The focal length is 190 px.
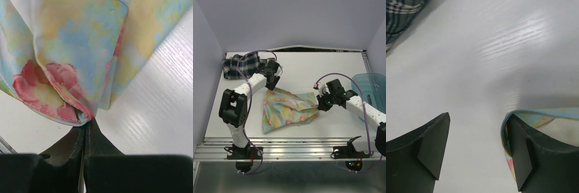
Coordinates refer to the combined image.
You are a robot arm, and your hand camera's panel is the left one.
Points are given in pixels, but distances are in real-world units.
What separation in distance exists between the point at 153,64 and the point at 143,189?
184 mm

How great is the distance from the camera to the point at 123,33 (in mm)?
185

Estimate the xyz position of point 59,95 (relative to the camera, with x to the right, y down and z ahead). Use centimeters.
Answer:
(-2.3, 0.0, 12.0)

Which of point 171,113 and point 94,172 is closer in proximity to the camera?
point 94,172

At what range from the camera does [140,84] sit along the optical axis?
0.682 ft

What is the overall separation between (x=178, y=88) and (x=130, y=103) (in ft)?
0.173

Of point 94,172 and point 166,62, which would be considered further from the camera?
point 166,62

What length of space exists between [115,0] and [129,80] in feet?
0.262

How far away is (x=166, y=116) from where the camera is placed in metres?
0.212

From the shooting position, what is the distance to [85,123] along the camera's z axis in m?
0.121

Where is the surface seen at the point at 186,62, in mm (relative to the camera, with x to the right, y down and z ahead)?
(90, -34, 193)

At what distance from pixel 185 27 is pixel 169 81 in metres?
0.054

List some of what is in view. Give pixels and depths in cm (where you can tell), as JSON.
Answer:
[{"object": "table", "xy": [181, 98], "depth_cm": 20.4}, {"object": "pastel flower-print skirt", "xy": [68, 35]}]

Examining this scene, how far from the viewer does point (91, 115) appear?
0.418ft

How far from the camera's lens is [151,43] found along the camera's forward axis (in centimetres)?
18.9

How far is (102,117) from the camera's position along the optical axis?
0.227 meters

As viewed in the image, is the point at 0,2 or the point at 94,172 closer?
the point at 94,172

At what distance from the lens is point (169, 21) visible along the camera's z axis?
179mm
